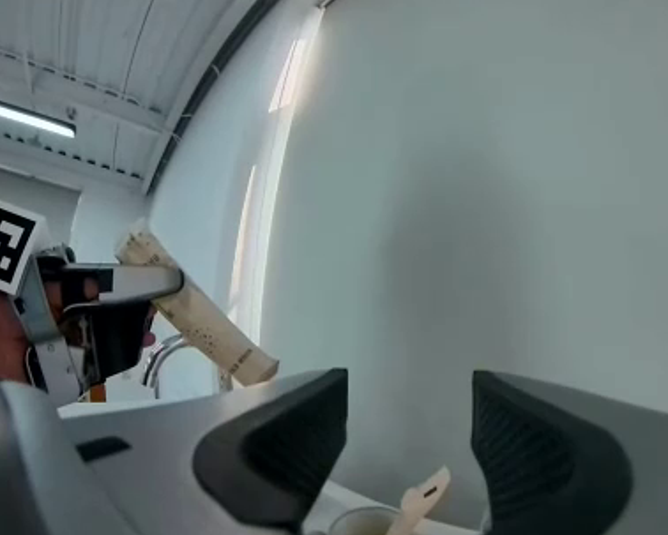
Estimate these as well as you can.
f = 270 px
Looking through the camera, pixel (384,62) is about 63.4 cm away.
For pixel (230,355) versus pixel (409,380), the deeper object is pixel (409,380).
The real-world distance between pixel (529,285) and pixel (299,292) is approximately 54.4 cm.
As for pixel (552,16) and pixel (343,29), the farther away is pixel (343,29).
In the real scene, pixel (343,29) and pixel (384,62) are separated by 44.8 cm, point to point.
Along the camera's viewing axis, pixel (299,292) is 72.0 cm out.
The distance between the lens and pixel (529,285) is 32.6 cm.
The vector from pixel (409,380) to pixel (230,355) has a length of 32.8 cm.
